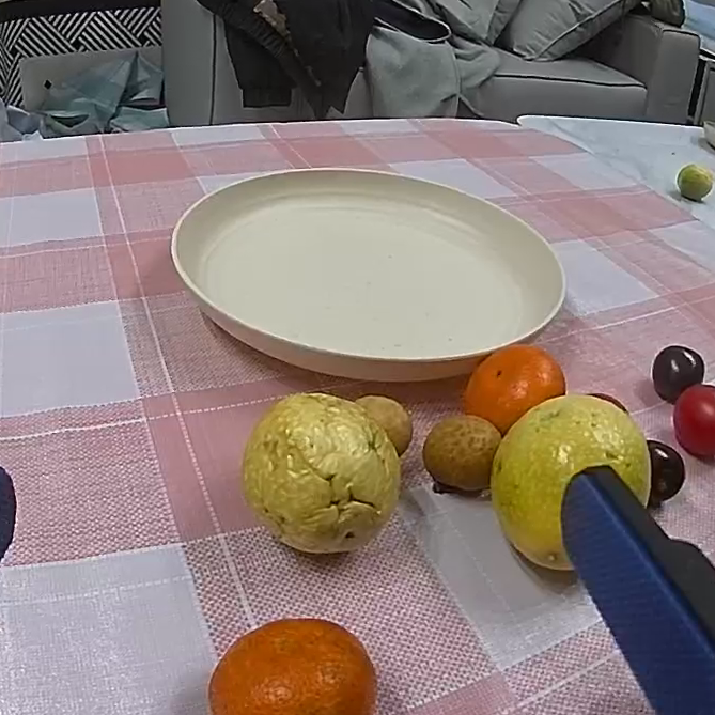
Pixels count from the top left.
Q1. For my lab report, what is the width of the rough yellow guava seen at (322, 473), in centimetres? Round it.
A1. ~5 centimetres.

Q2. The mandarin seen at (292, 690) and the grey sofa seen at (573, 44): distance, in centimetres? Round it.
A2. ~178 centimetres.

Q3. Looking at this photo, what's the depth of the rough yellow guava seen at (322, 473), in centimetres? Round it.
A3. ~17 centimetres.

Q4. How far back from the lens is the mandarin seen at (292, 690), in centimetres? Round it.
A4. ~12 centimetres.

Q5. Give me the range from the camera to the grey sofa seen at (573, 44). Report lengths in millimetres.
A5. ~1569 millimetres.

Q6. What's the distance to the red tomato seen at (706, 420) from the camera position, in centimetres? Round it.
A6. ~22 centimetres.

